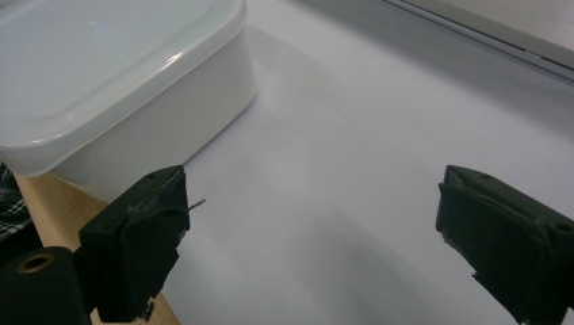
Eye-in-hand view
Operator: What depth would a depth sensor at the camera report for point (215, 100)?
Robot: 16.2cm
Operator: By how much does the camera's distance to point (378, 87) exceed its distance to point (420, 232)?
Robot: 4.7cm
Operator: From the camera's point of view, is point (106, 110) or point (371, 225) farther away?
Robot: point (371, 225)
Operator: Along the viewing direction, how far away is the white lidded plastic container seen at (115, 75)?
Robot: 12.0cm
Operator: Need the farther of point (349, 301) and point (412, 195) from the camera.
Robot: point (412, 195)
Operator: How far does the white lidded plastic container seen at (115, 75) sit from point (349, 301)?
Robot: 13.8cm
